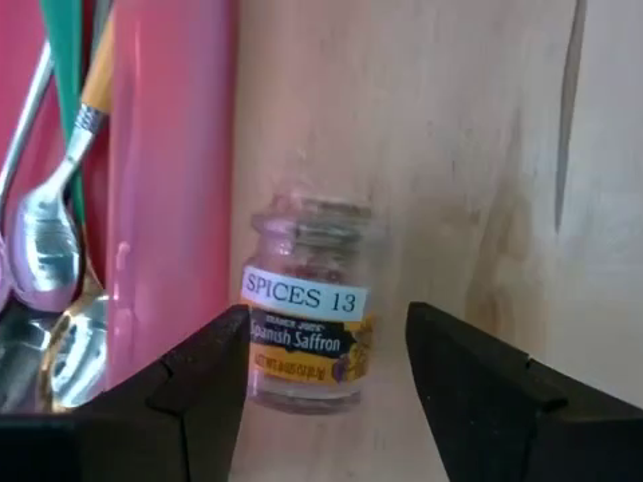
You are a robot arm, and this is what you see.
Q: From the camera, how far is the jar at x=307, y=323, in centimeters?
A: 11.0 cm
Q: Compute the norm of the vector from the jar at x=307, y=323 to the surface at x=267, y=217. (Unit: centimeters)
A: 3.1 cm
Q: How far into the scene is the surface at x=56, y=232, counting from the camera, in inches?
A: 6.5 in
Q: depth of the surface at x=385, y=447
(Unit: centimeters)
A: 14.5 cm
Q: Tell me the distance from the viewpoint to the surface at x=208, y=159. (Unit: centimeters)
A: 14.4 cm
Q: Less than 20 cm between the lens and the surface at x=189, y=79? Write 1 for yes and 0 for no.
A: 1
